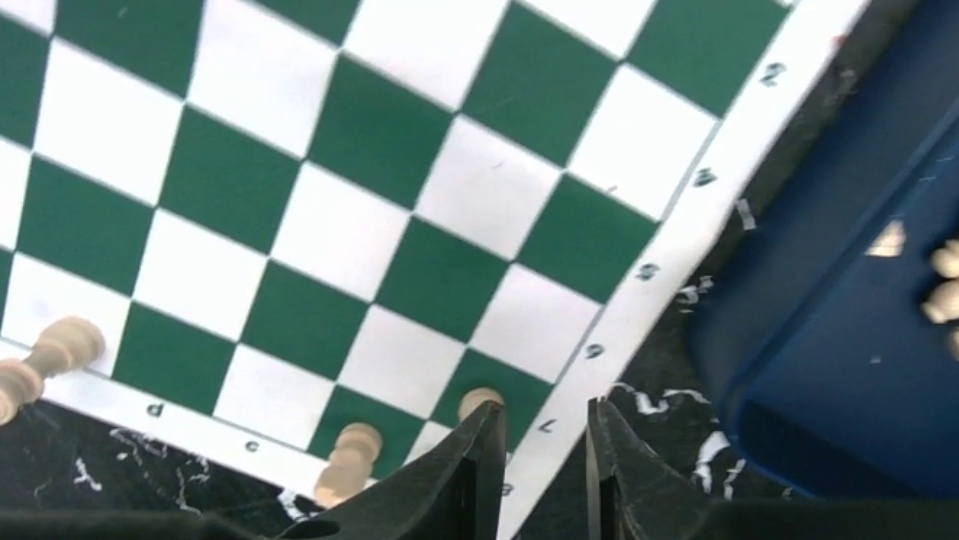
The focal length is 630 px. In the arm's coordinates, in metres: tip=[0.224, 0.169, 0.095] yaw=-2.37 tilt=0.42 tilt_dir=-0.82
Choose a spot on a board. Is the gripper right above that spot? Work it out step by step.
Board: at (372, 198)
Spot straight below the gripper: (547, 289)
Gap right in the picture ≈ -0.057 m
Gap up in the picture ≈ 0.033 m
Picture right, in the arm's axes = (cos(yaw), sin(yaw)) = (cos(-2.37), sin(-2.37)) = (-0.717, -0.697)
Picture up, in the arm's axes = (-sin(yaw), cos(yaw)) = (0.697, -0.717)
Move = gap right * picture right + gap up * picture up = -0.057 * (-0.717, -0.697) + 0.033 * (0.697, -0.717) = (0.064, 0.016) m
New position = tip + move = (0.224, 0.169) + (0.064, 0.016) = (0.288, 0.185) m
Distance to move = sqrt(0.064^2 + 0.016^2) = 0.066 m
Lined up (within 0.02 m)? 0.066 >= 0.02, so no
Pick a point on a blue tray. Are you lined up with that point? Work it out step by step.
Blue tray: at (858, 414)
Spot straight below the gripper: (547, 289)
Gap right in the picture ≈ 0.124 m
Gap up in the picture ≈ -0.055 m
Picture right, in the arm's axes = (cos(yaw), sin(yaw)) = (cos(-2.37), sin(-2.37)) = (-0.717, -0.697)
Picture up, in the arm's axes = (-sin(yaw), cos(yaw)) = (0.697, -0.717)
Move = gap right * picture right + gap up * picture up = 0.124 * (-0.717, -0.697) + (-0.055) * (0.697, -0.717) = (-0.127, -0.047) m
New position = tip + move = (0.224, 0.169) + (-0.127, -0.047) = (0.097, 0.122) m
Distance to move = sqrt((-0.127)^2 + (-0.047)^2) = 0.135 m
Lined up (within 0.02 m)? 0.135 >= 0.02, so no
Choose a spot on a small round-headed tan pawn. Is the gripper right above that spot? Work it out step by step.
Small round-headed tan pawn: at (68, 349)
Spot straight below the gripper: (547, 289)
Gap right in the picture ≈ -0.163 m
Gap up in the picture ≈ -0.014 m
Picture right, in the arm's axes = (cos(yaw), sin(yaw)) = (cos(-2.37), sin(-2.37)) = (-0.717, -0.697)
Picture up, in the arm's axes = (-sin(yaw), cos(yaw)) = (0.697, -0.717)
Move = gap right * picture right + gap up * picture up = -0.163 * (-0.717, -0.697) + (-0.014) * (0.697, -0.717) = (0.107, 0.124) m
New position = tip + move = (0.224, 0.169) + (0.107, 0.124) = (0.331, 0.293) m
Distance to move = sqrt(0.107^2 + 0.124^2) = 0.164 m
Lined up (within 0.02 m)? 0.164 >= 0.02, so no
